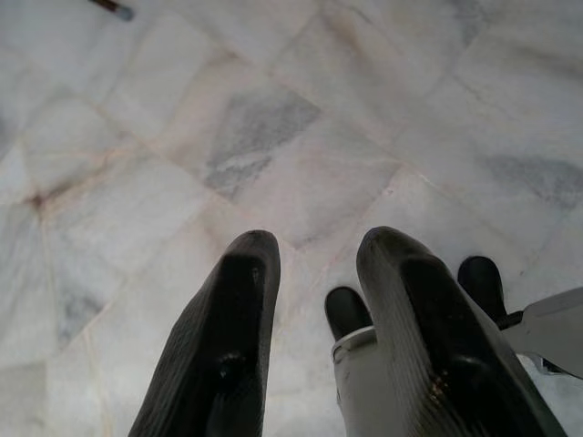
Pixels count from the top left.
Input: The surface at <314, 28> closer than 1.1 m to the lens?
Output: yes
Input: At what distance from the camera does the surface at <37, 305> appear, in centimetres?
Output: 72.5 cm
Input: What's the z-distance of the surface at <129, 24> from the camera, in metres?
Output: 0.826 m
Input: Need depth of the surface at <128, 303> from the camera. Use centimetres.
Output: 70.7 cm
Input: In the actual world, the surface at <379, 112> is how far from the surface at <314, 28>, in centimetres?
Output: 22.1 cm
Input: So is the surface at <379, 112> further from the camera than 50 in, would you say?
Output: no
